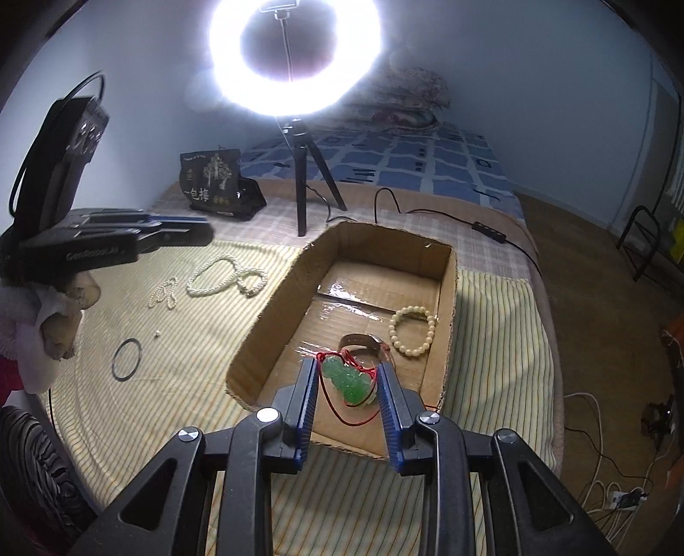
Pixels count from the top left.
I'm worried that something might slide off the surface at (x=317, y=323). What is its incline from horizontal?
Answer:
~1°.
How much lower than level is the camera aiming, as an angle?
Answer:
~44°.
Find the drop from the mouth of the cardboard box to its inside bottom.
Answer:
~0.055 m.
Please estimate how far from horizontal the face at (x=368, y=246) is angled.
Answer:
~81°.
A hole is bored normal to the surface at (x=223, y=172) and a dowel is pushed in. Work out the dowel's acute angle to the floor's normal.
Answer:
~71°.
